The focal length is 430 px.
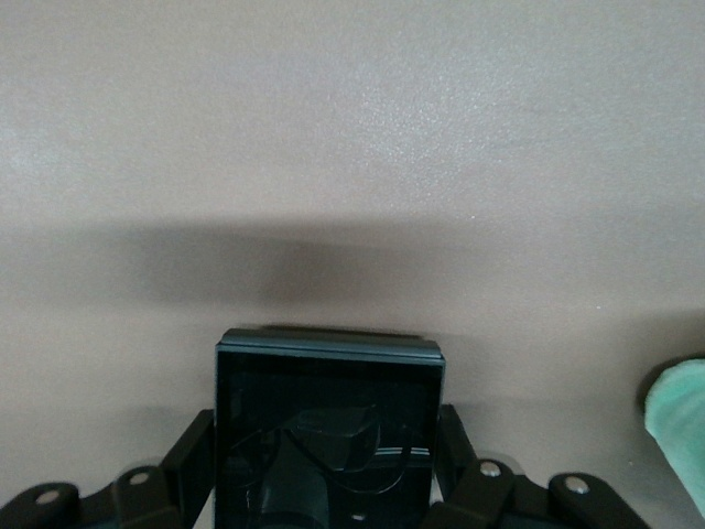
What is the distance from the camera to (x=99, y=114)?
142 millimetres

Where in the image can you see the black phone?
(328, 424)

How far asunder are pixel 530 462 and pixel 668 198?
0.342 ft

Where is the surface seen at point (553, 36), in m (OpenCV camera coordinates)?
(0.062, -0.072, 0.132)

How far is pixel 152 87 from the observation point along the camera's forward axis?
140 mm

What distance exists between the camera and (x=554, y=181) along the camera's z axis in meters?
0.140

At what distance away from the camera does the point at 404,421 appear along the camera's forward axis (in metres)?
0.140

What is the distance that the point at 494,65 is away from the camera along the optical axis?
0.135m

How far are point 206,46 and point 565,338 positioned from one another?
156 mm

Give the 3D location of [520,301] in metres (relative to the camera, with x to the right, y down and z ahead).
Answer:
(0.057, 0.012, 0.147)

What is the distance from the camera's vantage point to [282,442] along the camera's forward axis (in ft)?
0.466

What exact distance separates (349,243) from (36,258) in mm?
112

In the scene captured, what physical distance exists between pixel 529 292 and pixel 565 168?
43 millimetres

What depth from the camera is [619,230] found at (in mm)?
142

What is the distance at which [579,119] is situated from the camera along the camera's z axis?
136mm
